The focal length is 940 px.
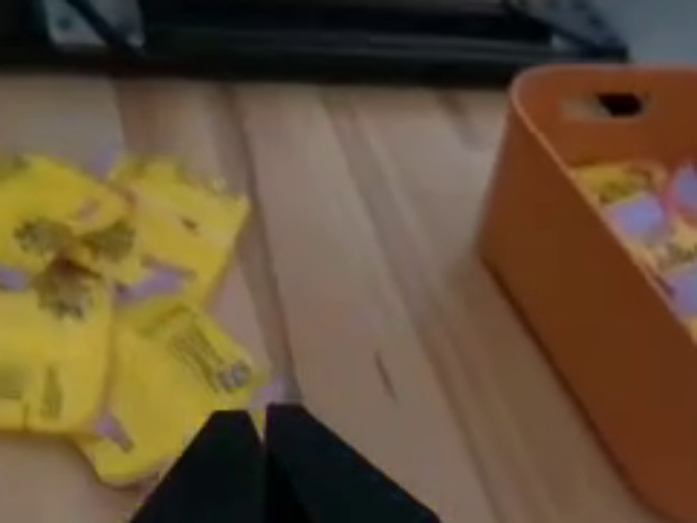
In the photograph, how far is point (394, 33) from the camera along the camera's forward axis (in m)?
0.585

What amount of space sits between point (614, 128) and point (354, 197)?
12.6 centimetres

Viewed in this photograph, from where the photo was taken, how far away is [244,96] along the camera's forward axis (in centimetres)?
51.4

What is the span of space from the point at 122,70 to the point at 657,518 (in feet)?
1.073

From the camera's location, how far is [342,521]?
7.6cm

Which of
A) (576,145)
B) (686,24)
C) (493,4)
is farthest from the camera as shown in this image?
(686,24)

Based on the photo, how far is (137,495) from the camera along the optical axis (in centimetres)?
32.0

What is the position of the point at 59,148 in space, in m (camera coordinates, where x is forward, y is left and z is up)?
(0.440, 0.140, 0.055)

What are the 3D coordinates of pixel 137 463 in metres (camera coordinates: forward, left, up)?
(0.324, 0.075, -0.072)

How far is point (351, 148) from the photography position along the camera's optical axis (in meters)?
0.504

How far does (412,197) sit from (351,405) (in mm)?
144

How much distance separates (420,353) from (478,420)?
3.7 cm

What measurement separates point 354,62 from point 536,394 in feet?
0.738

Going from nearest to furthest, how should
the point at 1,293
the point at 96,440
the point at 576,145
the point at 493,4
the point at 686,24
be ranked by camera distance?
the point at 96,440
the point at 1,293
the point at 576,145
the point at 493,4
the point at 686,24

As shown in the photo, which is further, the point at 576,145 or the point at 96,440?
the point at 576,145

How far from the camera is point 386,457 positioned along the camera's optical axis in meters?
0.367

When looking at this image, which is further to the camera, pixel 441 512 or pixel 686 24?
pixel 686 24

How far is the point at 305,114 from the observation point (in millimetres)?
517

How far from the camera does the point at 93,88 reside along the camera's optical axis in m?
0.482

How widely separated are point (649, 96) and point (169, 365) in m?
0.269

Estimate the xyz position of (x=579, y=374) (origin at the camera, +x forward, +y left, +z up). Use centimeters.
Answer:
(40.4, -8.9, -4.6)

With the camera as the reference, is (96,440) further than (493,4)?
No

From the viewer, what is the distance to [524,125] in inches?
16.22
